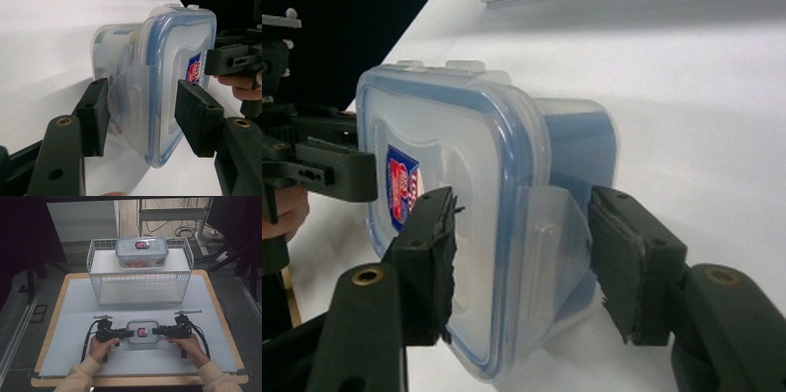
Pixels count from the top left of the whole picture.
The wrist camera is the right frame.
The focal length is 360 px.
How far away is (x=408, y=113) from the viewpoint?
147 mm

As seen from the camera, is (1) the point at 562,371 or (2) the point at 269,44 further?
(2) the point at 269,44

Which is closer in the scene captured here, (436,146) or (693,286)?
(693,286)

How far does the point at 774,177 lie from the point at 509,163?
3.90 inches

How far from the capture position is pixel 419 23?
43.2 cm

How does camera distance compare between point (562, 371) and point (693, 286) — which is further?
point (562, 371)

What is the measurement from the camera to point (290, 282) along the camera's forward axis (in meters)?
0.308

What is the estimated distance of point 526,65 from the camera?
0.250 meters

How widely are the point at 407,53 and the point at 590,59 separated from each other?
280 mm

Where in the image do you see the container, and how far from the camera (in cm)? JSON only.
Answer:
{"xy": [473, 163], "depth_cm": 9.5}

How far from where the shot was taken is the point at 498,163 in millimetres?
86

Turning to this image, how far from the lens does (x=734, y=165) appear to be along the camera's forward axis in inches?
5.43

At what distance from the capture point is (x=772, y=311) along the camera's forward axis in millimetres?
62

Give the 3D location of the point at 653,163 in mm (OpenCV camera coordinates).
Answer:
(55, -14, 157)

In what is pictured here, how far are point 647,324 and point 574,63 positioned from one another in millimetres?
182

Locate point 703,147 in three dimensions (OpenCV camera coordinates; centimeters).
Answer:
(7.1, -1.9, 14.8)

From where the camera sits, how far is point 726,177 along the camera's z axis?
137 mm

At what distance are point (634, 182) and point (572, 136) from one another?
67mm
